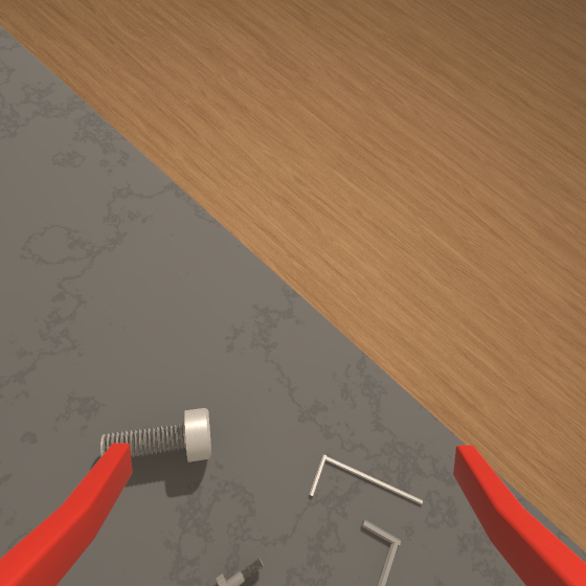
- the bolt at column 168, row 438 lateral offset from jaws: left 7.5 cm
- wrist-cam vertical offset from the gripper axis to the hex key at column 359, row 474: down 9.6 cm
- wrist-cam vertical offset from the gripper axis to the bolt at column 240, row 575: down 12.4 cm
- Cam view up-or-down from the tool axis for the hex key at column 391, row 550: down
